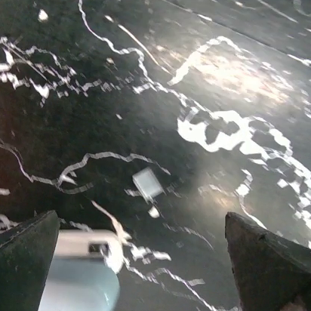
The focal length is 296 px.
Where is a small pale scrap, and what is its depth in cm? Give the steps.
Pixel: (146, 182)
Endpoints: (140, 171), (155, 196)
Apparent size = √((155 − 140)² + (196 − 171)²) = 29 px
True size ≈ 1.8 cm
Distance = focal length × true size ÷ apparent size = 296 × 1.8 ÷ 29 = 18.4 cm
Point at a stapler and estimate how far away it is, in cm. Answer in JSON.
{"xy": [78, 272], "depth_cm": 14.9}
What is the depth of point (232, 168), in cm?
18.1
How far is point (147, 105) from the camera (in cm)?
16.6
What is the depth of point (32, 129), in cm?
16.8
